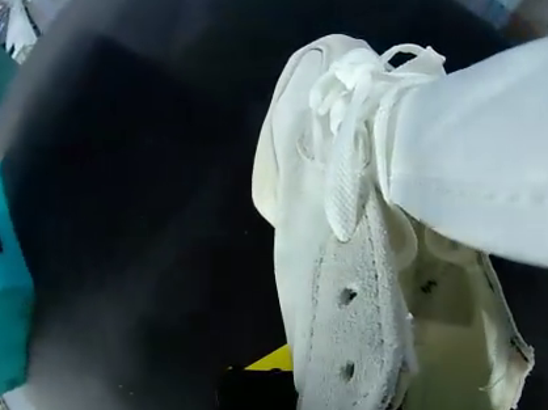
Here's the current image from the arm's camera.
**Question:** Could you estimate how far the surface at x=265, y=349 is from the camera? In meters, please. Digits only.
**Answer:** 0.208

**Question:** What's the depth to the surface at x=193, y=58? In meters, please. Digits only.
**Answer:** 0.268

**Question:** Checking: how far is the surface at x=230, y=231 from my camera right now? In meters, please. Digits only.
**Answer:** 0.228

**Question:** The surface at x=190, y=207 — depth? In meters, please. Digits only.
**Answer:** 0.240

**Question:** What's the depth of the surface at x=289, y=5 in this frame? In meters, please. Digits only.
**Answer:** 0.253

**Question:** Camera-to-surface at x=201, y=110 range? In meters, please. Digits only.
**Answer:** 0.252

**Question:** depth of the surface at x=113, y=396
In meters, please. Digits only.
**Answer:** 0.241

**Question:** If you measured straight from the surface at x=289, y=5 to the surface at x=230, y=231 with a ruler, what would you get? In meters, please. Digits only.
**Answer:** 0.251

